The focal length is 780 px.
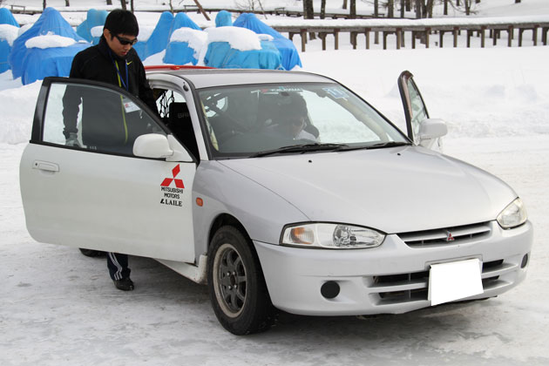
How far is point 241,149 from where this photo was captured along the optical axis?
484 cm

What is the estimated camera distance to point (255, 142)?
490 centimetres

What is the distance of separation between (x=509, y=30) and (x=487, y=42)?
13.6 m

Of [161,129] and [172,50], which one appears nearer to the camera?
[161,129]

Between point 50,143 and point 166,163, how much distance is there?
102 centimetres

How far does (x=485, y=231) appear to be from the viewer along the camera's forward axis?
413 cm

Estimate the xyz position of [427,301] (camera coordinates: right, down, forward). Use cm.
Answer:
(78, 60, 397)

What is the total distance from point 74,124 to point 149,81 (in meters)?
0.72

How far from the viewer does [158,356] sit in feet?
13.5

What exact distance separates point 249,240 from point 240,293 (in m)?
0.34

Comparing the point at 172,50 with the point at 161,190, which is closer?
the point at 161,190

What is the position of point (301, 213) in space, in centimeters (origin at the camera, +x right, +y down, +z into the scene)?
(14, 16, 397)

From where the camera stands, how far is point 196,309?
4.98 metres

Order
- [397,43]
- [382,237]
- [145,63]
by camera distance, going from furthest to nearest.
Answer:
1. [397,43]
2. [145,63]
3. [382,237]

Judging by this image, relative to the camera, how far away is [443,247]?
394 cm

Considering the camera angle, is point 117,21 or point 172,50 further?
point 172,50

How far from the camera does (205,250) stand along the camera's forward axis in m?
4.68

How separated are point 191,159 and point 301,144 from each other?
710 millimetres

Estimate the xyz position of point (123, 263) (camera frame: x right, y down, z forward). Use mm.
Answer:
(-1048, 559, 5406)

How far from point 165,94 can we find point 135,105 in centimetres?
106

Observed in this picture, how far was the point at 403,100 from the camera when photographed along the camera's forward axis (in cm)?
653

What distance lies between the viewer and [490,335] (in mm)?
4312

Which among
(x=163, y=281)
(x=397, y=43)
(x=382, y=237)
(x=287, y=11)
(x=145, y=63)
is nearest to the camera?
(x=382, y=237)
